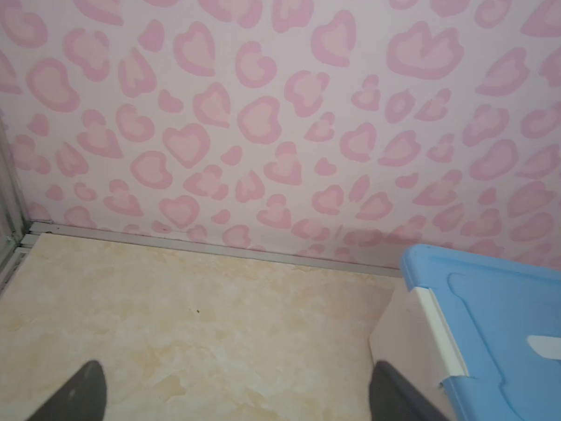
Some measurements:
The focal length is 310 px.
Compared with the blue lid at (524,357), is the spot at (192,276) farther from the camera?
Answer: yep
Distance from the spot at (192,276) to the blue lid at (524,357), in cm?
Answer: 43.3 cm
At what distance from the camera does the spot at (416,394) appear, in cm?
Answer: 8.3 cm
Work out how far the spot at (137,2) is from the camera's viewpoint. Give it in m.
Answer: 0.353 m
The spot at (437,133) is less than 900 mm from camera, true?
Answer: yep
